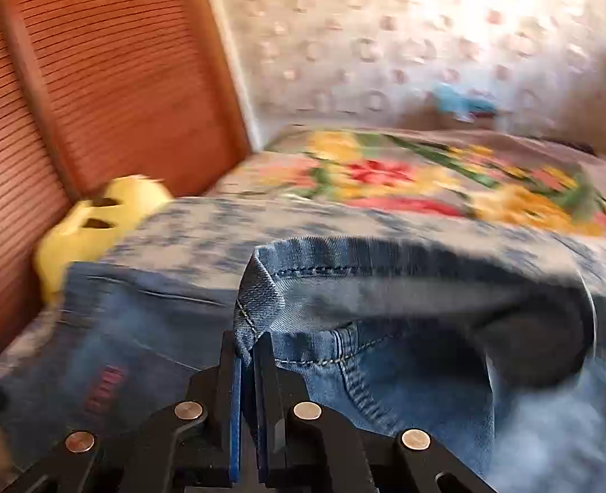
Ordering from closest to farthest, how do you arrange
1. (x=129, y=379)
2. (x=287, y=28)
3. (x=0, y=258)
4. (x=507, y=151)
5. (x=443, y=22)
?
(x=129, y=379), (x=0, y=258), (x=507, y=151), (x=443, y=22), (x=287, y=28)

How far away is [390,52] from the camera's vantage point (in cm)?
163.1

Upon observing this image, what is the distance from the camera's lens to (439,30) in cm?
145.8

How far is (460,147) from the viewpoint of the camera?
1.107 metres

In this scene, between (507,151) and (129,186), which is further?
(507,151)

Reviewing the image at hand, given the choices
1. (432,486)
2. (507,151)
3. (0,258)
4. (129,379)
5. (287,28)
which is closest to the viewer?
(432,486)

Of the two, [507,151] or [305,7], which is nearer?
[507,151]

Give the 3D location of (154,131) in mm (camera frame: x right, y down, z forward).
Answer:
(-442, -357, 957)

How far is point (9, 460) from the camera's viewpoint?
18.1cm

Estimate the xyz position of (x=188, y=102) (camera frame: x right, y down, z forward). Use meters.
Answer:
(-0.373, -0.494, 1.071)

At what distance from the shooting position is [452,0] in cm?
132.2

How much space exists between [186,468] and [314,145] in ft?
4.079

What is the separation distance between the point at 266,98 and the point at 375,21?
86.3 cm

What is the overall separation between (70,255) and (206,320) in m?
0.498

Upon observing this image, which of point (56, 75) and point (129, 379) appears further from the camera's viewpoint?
point (56, 75)

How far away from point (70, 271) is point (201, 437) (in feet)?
1.113

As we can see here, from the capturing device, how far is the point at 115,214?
679mm

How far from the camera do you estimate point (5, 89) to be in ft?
1.727

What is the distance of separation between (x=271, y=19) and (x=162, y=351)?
202.6 centimetres

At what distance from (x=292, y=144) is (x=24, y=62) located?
0.943m

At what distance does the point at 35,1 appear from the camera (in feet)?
1.655

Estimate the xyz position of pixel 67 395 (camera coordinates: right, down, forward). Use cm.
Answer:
(-18.6, 12.3, 21.7)

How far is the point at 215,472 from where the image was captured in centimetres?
6.2
